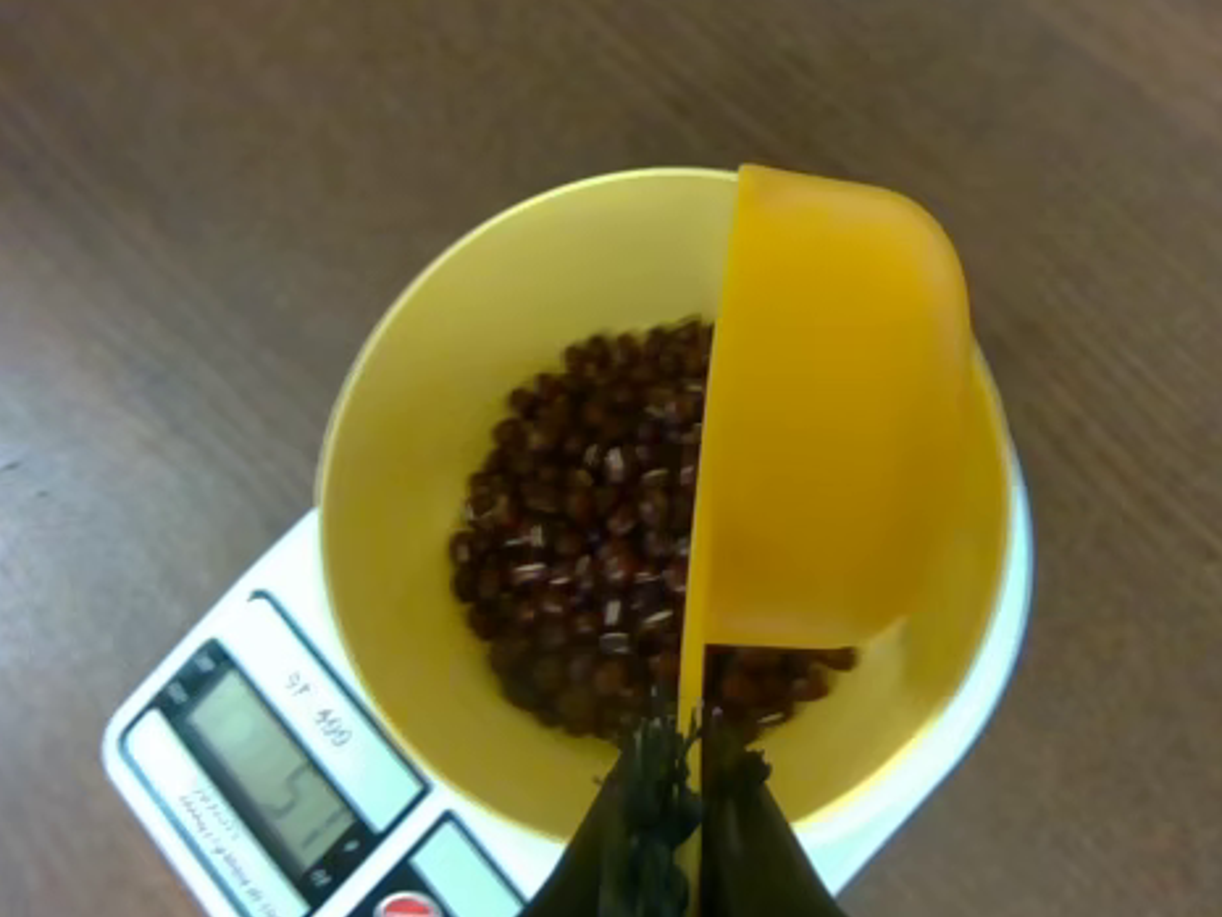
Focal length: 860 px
Estimate the physical length of the display at column 308, row 818 from the picture. No need to be exact.

5 cm

Exceeds 3 cm in width: the display at column 308, row 818? Answer yes or no.

no

Please identify which of the display at column 308, row 818 and the pale yellow bowl at column 600, row 258 is nearest the camera.

the pale yellow bowl

If I drew a straight line from the pale yellow bowl at column 600, row 258 to the display at column 308, row 818, how long would it be? No need to be exact.

15 cm

